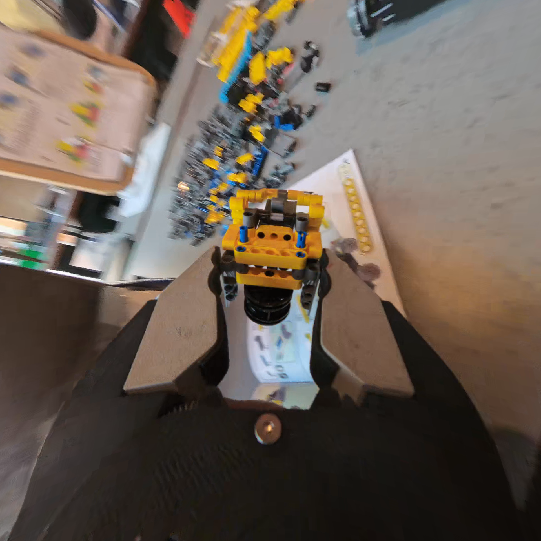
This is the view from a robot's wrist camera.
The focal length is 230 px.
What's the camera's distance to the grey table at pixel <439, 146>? 0.156 m
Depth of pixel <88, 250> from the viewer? 1.648 m
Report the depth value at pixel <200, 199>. 0.342 m
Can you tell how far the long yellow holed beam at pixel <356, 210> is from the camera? 0.182 m
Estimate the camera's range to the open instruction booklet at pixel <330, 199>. 0.201 m
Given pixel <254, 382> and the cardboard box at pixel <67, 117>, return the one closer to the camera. pixel <254, 382>
